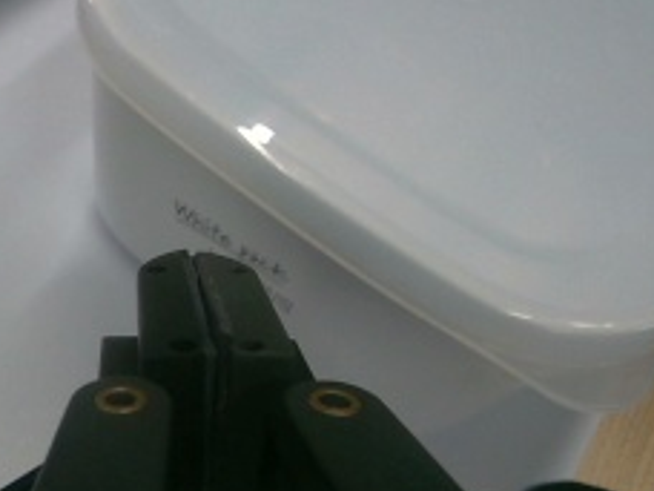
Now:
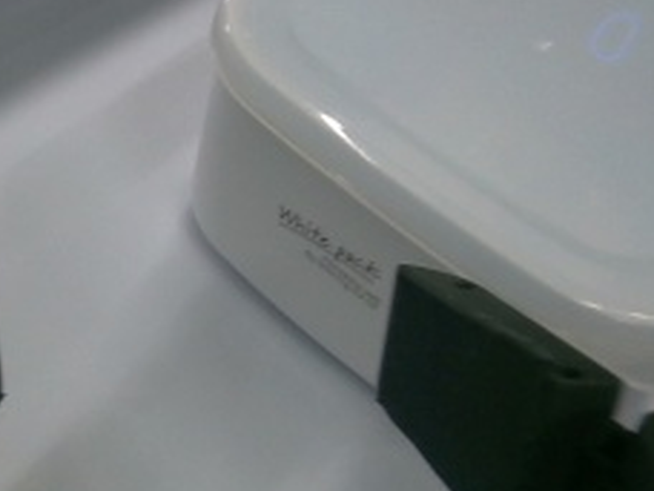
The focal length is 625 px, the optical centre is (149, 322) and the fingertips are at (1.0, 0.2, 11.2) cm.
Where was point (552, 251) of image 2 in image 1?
[474, 248]
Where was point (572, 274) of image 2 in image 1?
[497, 275]
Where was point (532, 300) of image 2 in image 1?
[445, 308]
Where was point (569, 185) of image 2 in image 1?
[497, 163]
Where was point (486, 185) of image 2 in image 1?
[399, 171]
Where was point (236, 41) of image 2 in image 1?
[104, 18]
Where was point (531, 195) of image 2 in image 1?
[452, 179]
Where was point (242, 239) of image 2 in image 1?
[146, 236]
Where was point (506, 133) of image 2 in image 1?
[426, 104]
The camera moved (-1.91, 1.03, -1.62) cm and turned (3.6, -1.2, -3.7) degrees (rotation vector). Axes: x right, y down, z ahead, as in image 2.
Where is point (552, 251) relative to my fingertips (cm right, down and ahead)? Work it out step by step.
In image 1: (474, 248)
Lens distortion: small
Corrected for the turn = (474, 248) rotated by (-3.6, 1.2, 3.7) degrees = (492, 309)
Parallax in x = 492 − 552 = -60 px
Pixels from centre = 492 − 149 = 343 px
Depth = (focal length × move right − pixels from centre × move ahead) ÷ parallax = (625 × (-1.91) − 343 × (-1.62)) ÷ (-60) = (-1193.75 − (-555.66)) ÷ (-60) = -638.09 ÷ (-60) = 10.6 cm
Right of the camera = (x − centre x) × depth ÷ focal length = (552 − 149) × 10.6 ÷ 625 = 6.8 cm
Down from the camera = (y − centre y) × depth ÷ focal length = (251 − 322) × 10.6 ÷ 625 = -1.2 cm
Offset = (right, down, depth) − fingertips = (6.8, -1.2, 10.6) − (1.0, 0.2, 11.2) = (5.8, -1.4, -0.6) cm
Between the fingers? no
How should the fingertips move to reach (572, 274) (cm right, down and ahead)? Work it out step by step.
In image 1: (497, 275)
Lens distortion: small
Corrected for the turn = (497, 275) rotated by (-3.6, 1.2, 3.7) degrees = (515, 337)
Parallax in y = 337 − 274 = 63 px
Pixels from centre = 337 − 322 = 15 px
Depth = (focal length × move down − pixels from centre × move ahead) ÷ parallax = (625 × 1.03 − 15 × (-1.62)) ÷ 63 = (643.75 − (-24.3)) ÷ 63 = 668.05 ÷ 63 = 10.6 cm
Right of the camera = (x − centre x) × depth ÷ focal length = (572 − 149) × 10.6 ÷ 625 = 7.2 cm
Down from the camera = (y − centre y) × depth ÷ focal length = (274 − 322) × 10.6 ÷ 625 = -0.8 cm
Offset = (right, down, depth) − fingertips = (7.2, -0.8, 10.6) − (1.0, 0.2, 11.2) = (6.2, -1.0, -0.6) cm
Between the fingers? no
